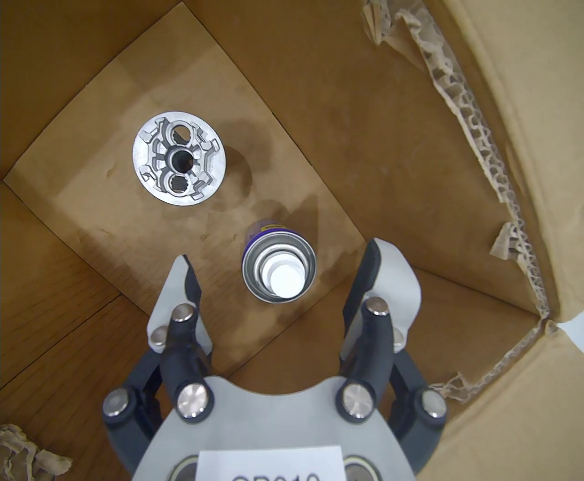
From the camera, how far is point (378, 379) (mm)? Around 65 millimeters.
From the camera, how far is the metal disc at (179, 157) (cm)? The metal disc at (179, 157) sits about 14.6 centimeters away.
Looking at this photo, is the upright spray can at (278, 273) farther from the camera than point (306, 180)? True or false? False.
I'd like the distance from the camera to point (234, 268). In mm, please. Estimated at 222 millimeters.
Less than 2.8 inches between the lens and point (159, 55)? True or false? False.
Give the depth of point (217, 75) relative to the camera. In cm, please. I'd say 17.9 centimeters.
